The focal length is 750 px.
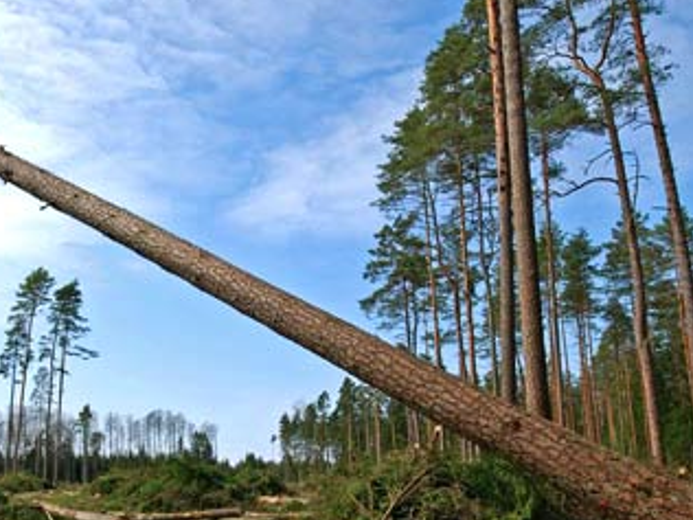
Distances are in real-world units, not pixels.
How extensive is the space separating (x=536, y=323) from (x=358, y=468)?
3373 mm

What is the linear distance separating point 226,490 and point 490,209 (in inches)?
571

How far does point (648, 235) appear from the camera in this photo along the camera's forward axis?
3446 cm

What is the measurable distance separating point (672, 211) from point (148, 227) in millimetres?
12509

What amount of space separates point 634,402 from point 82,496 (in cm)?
3496

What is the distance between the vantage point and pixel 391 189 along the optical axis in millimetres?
28940

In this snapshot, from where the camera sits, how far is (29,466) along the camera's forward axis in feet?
176

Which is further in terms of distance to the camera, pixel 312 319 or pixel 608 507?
pixel 312 319

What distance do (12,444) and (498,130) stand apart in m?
40.9

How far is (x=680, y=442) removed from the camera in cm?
4041

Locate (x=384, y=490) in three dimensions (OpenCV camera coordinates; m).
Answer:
(0.34, 2.13, 6.79)

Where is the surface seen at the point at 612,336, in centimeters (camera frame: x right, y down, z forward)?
(1478, 444, 4322)

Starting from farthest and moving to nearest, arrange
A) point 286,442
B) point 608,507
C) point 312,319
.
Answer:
point 286,442 → point 312,319 → point 608,507

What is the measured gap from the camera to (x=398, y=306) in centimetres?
3576

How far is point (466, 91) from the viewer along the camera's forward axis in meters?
21.7

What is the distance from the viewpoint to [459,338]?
2908 centimetres

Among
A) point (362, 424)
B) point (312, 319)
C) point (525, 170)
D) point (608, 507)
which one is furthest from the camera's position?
point (362, 424)

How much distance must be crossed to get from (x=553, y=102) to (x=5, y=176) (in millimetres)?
14634

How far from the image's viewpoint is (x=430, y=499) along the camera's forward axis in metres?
6.52

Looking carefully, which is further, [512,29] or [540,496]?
[512,29]

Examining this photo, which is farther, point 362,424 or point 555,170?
point 362,424

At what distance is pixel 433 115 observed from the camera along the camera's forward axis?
929 inches

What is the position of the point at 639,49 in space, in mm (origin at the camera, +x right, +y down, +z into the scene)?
(6299, -4516, 17389)
